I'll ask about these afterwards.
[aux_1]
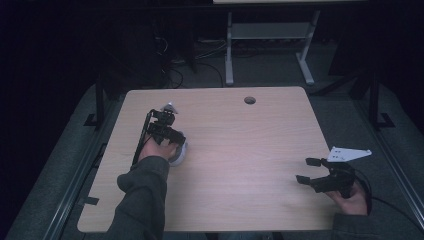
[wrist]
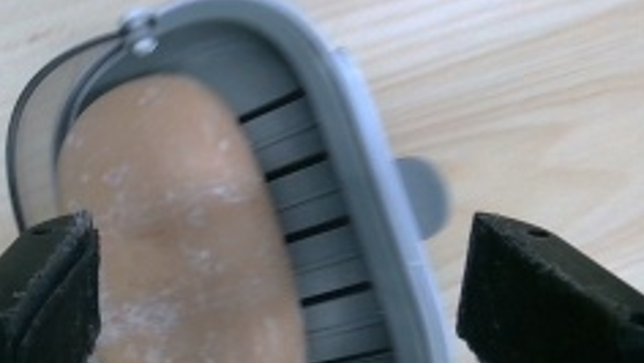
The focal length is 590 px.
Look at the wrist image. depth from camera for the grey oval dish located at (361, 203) ~13.8 cm
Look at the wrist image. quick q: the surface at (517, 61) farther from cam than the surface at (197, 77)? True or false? true
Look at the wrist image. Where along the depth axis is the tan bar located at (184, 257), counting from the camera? ~14.2 cm
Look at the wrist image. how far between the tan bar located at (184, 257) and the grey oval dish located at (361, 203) ~4.5 cm
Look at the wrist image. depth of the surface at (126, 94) ~14.6 cm
